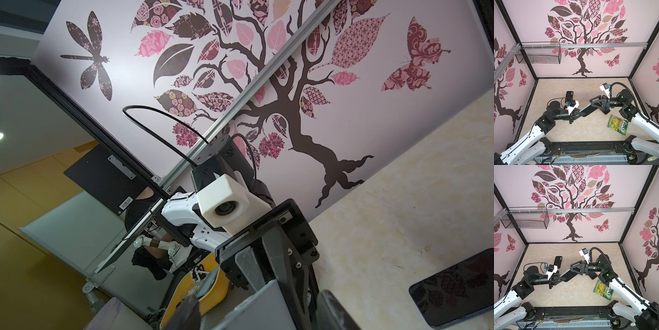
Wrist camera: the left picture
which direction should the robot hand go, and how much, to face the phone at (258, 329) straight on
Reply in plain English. Shift 0.002 m right and 0.011 m down.
